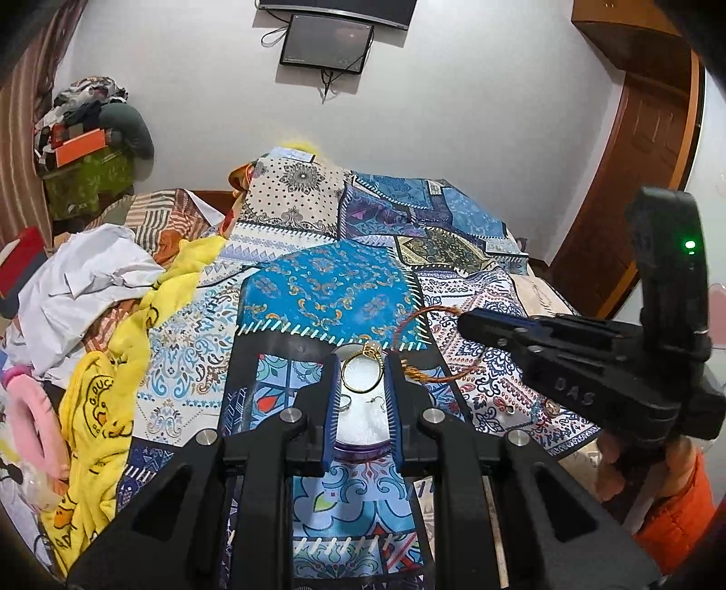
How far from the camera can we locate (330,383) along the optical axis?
9.8 cm

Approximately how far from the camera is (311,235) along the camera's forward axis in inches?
22.09

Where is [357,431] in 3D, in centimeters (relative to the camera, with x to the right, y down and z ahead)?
(-0.5, 10.8, 19.8)

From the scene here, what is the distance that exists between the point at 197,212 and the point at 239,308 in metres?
0.72

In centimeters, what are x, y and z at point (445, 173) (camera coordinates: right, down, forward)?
(48.4, -71.3, 150.6)

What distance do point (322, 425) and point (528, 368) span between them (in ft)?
0.29

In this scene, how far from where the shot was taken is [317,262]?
14.56 inches

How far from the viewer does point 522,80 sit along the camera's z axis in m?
1.10

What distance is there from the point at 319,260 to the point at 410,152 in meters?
1.31

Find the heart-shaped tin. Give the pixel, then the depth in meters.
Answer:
[363,430], 0.199 meters

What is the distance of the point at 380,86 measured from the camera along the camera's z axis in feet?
3.71

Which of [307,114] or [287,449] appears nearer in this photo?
[287,449]

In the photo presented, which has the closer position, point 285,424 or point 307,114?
point 285,424

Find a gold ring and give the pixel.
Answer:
[361,372]

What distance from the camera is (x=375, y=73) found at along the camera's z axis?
1.08m

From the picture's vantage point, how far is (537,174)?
1.55 metres

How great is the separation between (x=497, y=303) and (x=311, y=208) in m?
0.43

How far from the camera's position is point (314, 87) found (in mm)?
1095

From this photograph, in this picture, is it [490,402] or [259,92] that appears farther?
[259,92]
